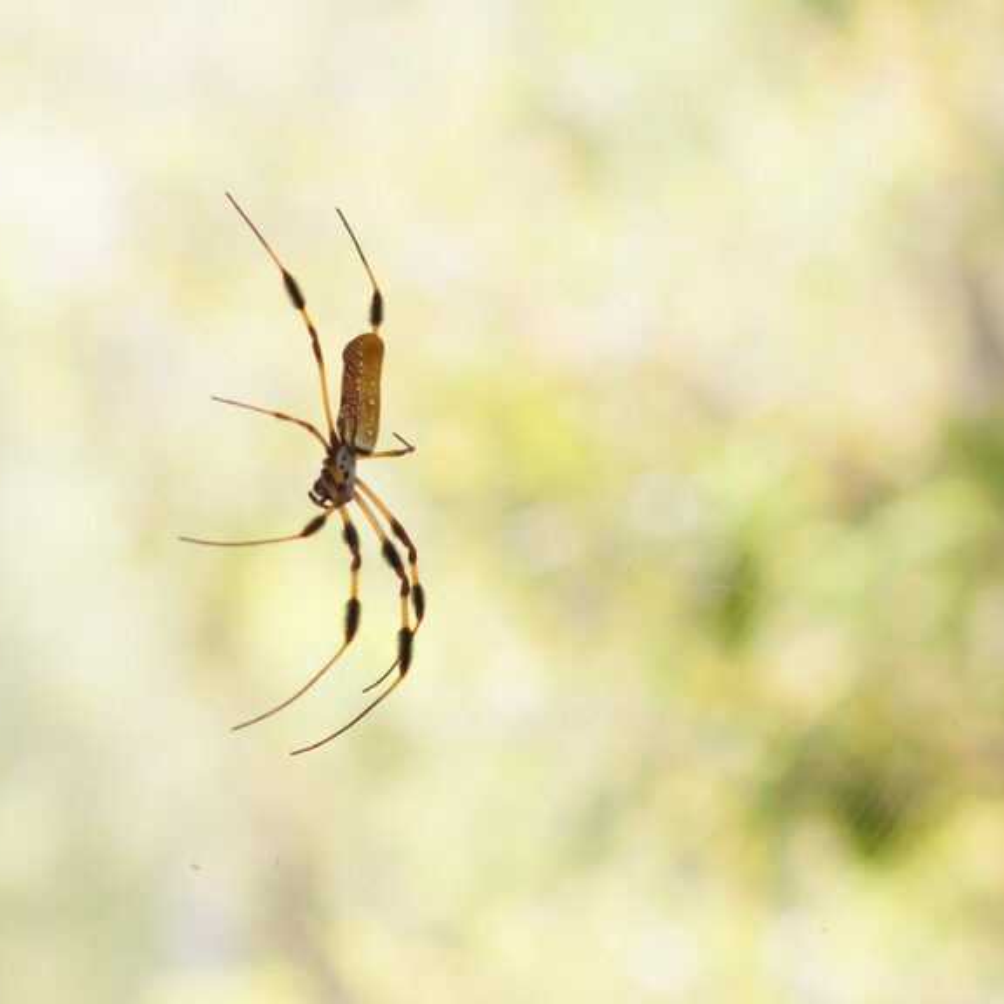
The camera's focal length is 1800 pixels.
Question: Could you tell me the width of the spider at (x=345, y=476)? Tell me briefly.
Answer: Looks like 4.1 cm.

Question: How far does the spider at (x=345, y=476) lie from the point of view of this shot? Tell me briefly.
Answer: Looks like 30.4 cm.

